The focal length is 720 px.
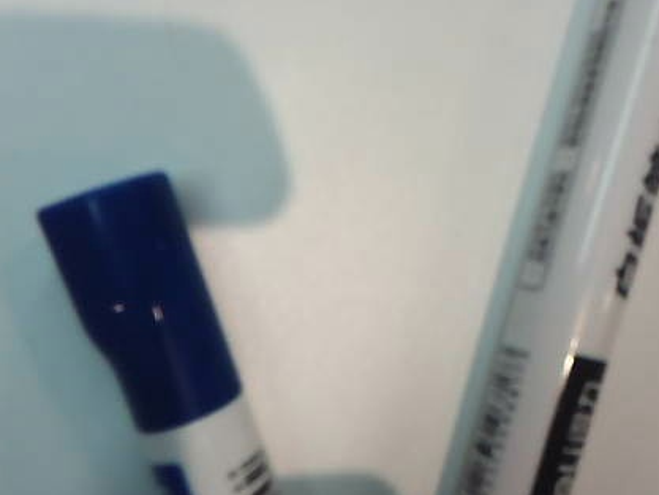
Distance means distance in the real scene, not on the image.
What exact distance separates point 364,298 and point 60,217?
0.044 meters

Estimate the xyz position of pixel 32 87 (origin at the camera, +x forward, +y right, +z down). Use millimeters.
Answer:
(98, -40, -21)

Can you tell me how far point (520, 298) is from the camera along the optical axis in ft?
0.346

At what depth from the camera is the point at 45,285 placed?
99 mm

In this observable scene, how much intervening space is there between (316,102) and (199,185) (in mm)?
21

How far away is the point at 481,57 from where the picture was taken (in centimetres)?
10.9

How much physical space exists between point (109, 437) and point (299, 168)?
0.155ft

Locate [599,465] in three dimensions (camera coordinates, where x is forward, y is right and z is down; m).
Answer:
(0.116, 0.044, 0.036)

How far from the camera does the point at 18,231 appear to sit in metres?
0.098

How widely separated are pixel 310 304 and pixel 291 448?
0.072 ft

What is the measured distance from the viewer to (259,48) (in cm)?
10.3

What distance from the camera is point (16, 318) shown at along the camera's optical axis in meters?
0.098

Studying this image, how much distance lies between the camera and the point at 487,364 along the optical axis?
0.110m

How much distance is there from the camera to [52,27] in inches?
3.87

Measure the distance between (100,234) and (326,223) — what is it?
0.033m

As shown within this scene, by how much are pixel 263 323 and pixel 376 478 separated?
0.098ft

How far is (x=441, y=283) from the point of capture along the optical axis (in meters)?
0.109

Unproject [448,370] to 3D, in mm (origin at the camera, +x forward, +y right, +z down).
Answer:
(110, 18, 19)
